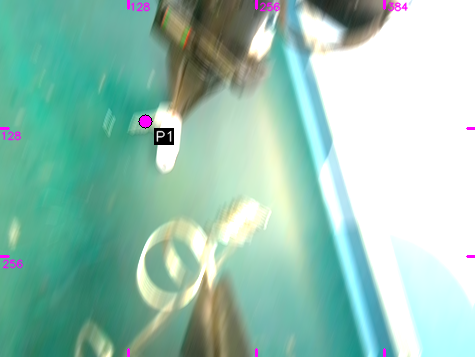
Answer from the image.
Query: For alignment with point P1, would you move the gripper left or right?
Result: left
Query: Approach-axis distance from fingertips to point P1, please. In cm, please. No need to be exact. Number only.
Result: 20
